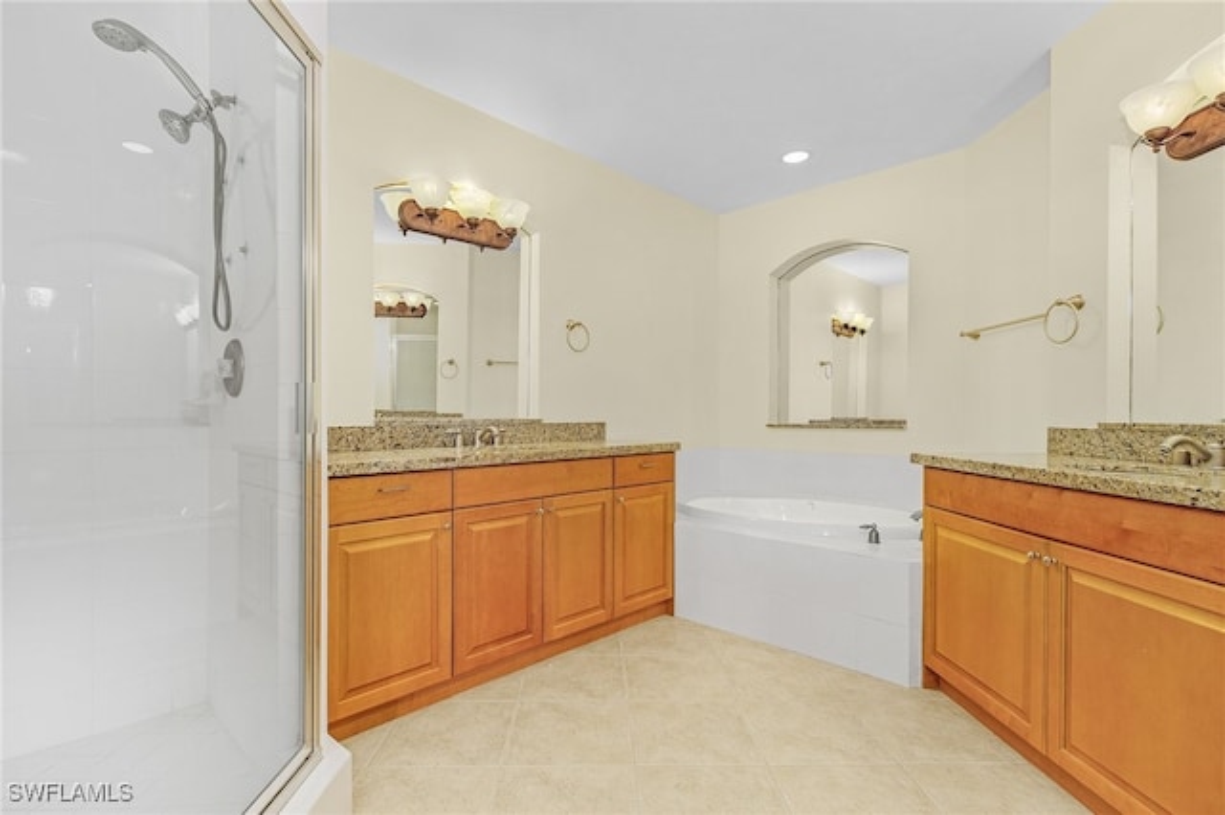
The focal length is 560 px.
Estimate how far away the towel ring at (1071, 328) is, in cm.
213.1
